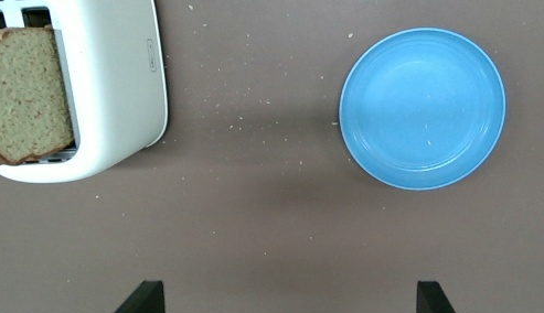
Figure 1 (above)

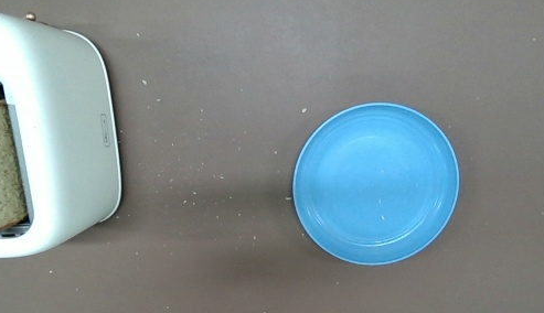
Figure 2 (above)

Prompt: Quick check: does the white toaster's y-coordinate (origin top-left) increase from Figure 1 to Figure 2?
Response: yes

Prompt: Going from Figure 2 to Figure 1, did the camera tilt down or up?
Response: down

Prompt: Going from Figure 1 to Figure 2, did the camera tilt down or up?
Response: up

